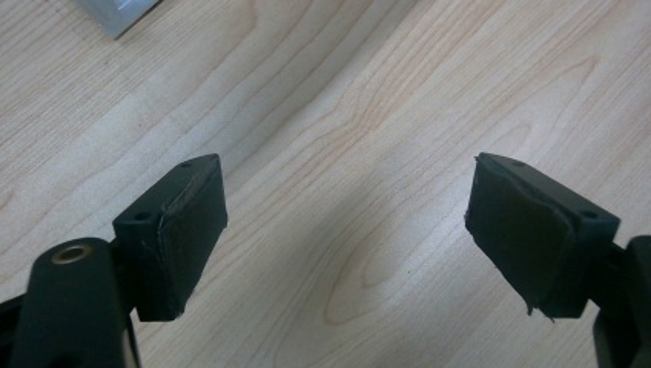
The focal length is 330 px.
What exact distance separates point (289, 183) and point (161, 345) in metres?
0.083

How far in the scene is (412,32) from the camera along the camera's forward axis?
0.510ft

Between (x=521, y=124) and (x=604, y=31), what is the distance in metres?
0.066

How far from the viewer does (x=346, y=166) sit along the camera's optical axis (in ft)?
0.479

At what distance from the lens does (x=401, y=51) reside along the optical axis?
15.4 cm

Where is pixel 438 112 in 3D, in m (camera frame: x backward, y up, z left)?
(-0.151, 0.033, -0.051)

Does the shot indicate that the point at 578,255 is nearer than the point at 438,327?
Yes

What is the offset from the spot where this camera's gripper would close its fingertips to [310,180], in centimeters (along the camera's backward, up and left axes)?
(-3.7, -0.3, 1.1)

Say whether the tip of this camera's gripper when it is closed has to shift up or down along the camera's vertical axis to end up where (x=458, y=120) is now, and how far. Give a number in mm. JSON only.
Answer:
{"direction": "up", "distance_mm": 24}

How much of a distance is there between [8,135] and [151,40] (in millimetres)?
72

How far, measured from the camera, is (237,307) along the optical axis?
136mm

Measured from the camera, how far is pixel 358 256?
5.56 inches

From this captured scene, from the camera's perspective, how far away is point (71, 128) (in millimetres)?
142

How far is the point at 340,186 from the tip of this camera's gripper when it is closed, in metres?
0.037

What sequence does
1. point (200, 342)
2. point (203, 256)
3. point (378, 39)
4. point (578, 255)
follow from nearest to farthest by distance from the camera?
point (578, 255), point (203, 256), point (200, 342), point (378, 39)

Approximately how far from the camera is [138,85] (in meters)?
0.146

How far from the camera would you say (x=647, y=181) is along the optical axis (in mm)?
151

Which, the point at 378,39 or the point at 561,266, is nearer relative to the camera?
the point at 561,266

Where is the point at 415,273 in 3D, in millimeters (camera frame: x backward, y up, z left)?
(-141, -38, -38)

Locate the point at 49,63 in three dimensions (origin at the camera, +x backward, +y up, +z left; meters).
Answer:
(-0.146, 0.053, 0.121)

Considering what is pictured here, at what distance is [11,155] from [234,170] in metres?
0.094

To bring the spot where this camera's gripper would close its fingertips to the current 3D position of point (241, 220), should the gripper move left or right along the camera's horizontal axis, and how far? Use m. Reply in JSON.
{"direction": "left", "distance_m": 0.040}

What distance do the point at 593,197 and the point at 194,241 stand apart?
0.168 meters

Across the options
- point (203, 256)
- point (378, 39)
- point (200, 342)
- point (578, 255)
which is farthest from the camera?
point (378, 39)

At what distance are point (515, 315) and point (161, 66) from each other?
188mm

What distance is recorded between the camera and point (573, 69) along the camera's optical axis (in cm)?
15.7

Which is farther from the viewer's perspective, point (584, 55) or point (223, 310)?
point (584, 55)
